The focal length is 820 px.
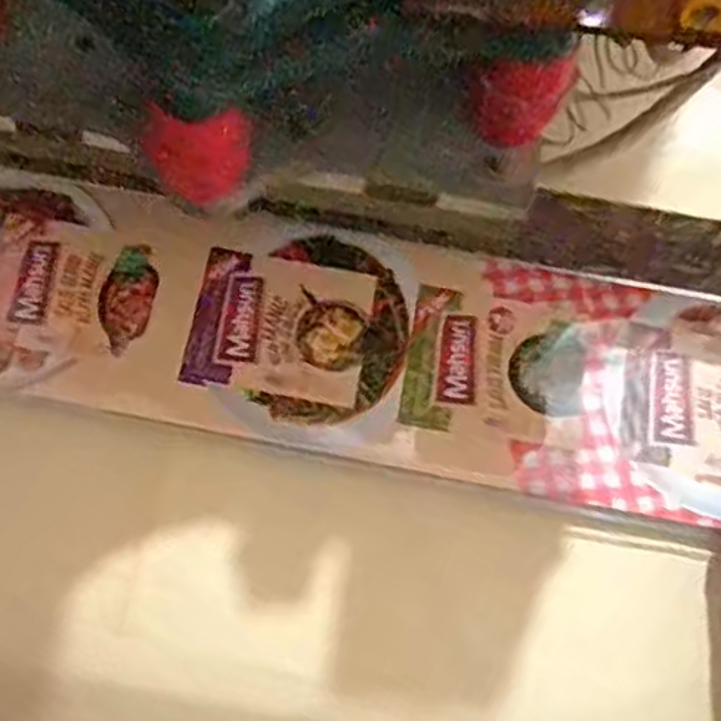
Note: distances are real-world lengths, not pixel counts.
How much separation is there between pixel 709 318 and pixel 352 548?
218 millimetres

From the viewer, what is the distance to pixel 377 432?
40.4 centimetres

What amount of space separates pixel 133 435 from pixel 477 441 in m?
0.17

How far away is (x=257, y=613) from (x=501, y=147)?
9.07 inches

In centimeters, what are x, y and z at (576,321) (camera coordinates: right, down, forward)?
(10.8, -1.8, 43.8)

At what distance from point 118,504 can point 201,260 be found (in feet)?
0.44

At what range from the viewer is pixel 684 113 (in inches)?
18.44

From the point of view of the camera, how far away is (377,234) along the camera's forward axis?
17.29 inches

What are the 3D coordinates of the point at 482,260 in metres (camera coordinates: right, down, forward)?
(0.062, -0.050, 0.448)

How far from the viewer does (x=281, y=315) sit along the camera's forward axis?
1.385 feet

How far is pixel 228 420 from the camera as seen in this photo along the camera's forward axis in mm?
401

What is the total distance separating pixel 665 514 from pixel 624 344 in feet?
0.29

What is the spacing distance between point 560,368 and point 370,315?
98 mm

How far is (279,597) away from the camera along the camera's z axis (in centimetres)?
38.3

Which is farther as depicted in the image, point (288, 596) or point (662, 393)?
point (662, 393)

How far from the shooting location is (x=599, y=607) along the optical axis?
394 millimetres

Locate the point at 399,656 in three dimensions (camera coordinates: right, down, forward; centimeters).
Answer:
(1.9, 14.1, 38.2)

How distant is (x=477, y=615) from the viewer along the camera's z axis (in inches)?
15.31

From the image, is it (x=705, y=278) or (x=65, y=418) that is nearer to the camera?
(x=65, y=418)

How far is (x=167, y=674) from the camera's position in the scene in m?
0.37

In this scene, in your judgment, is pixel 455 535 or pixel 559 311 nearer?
pixel 455 535
